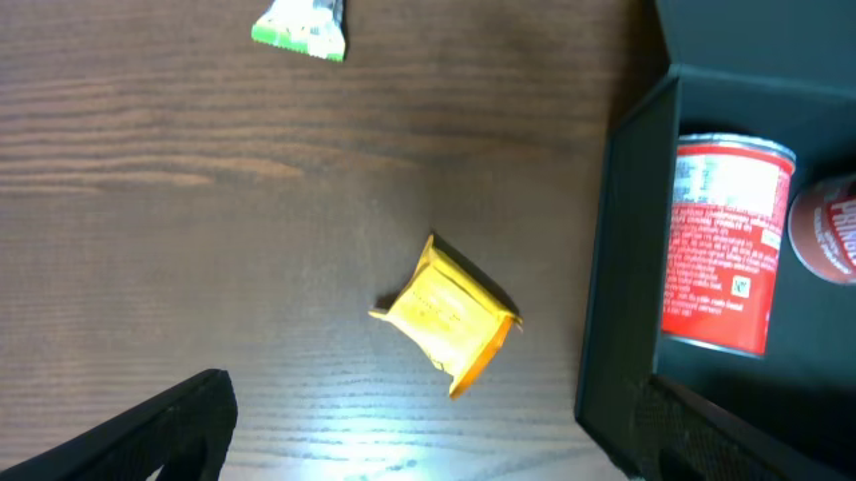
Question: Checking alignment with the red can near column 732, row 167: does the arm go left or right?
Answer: right

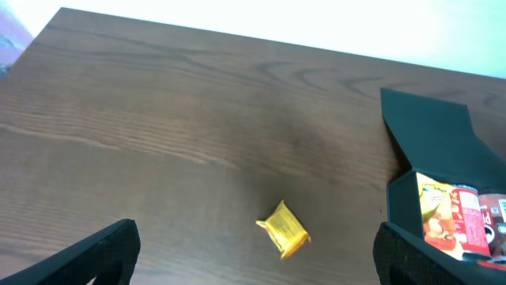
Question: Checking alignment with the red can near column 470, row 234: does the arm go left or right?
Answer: right

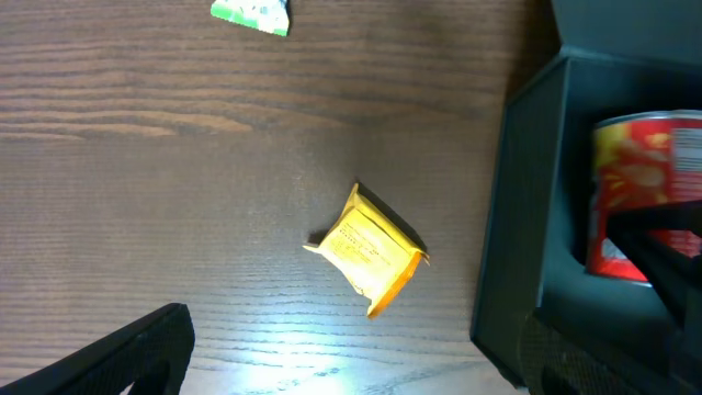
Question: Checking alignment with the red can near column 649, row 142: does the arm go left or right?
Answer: right

